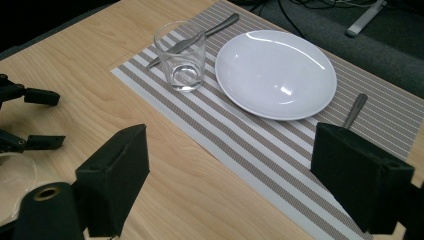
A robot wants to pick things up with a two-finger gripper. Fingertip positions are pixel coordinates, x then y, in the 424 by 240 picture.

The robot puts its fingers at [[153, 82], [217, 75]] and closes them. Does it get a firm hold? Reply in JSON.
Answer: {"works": false, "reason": "slips"}

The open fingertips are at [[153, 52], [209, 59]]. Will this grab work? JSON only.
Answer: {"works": true}

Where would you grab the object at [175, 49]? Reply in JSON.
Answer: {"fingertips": [[152, 55], [211, 49]]}

